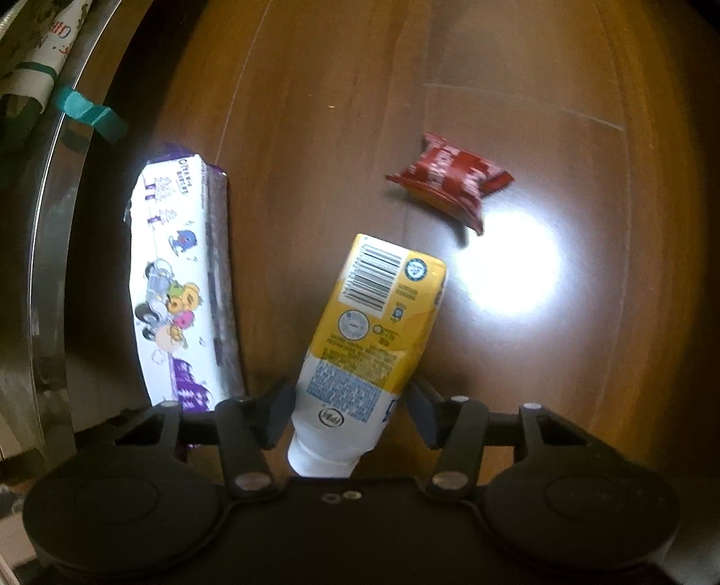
Q: Of the red wrapper @ (450, 176) and the yellow-labelled white bottle @ (365, 333), which one is farther from the camera?
A: The red wrapper
Q: Using depth, how far is the purple-and-white pack @ (180, 279) from the red wrapper @ (450, 176)? Roughly is fine.
A: 15 centimeters
Q: What is the depth separation between the purple-and-white pack @ (180, 279) and the point at (126, 332), the farther of the two? Roughly is fine.
A: 9 centimeters
Q: Estimate how far from the lens the point at (320, 161) is. Roughly is fine.
A: 20 centimeters
Q: Who's closer to the camera, the point at (78, 421) or the point at (419, 228)?
A: The point at (419, 228)
